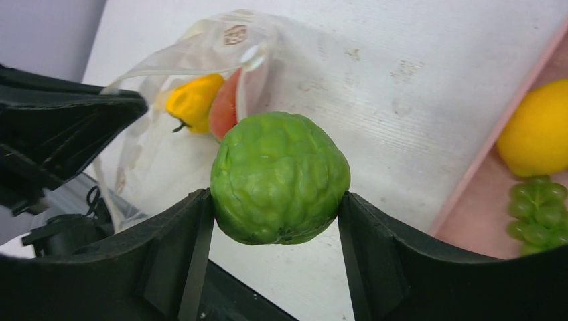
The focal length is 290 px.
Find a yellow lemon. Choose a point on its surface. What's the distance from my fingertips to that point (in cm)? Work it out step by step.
Where the fingertips would meet: pixel (275, 195), depth: about 14.9 cm
Yellow lemon: pixel (533, 138), depth: about 24.7 cm
Ahead = object depth - fingertip depth = 24.7 - 14.9 = 9.8 cm
Right of the fingertips: about 22.0 cm
Down from the fingertips: about -3.7 cm
Total distance = sqrt(ahead^2 + right^2 + down^2) = sqrt(9.8^2 + 22.0^2 + (-3.7)^2) = 24.4 cm
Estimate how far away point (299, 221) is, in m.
0.125
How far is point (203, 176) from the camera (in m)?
0.458
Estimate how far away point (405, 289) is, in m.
0.070
